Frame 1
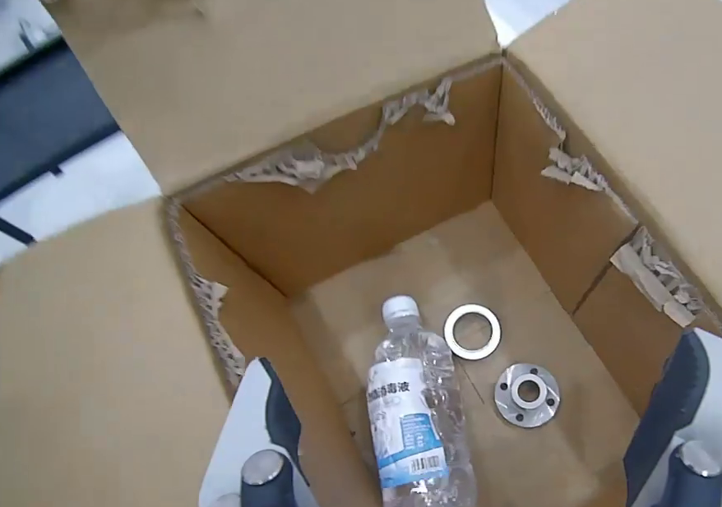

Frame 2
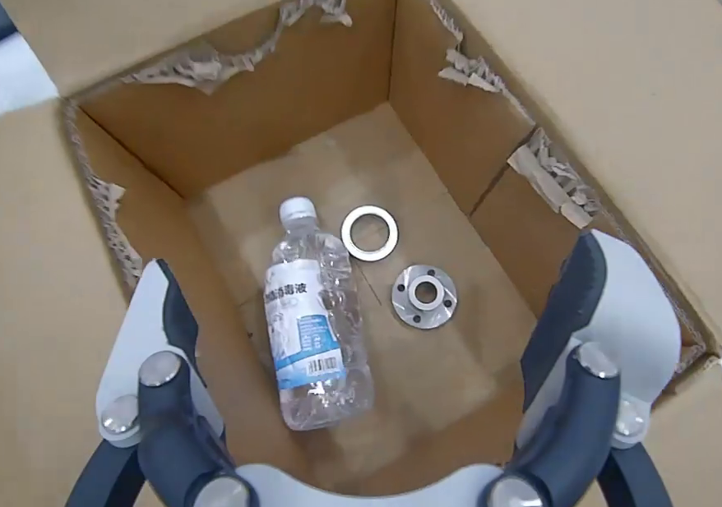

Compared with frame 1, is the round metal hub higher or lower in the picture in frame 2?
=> higher
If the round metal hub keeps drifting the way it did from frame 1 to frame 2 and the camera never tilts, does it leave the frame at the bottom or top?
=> top
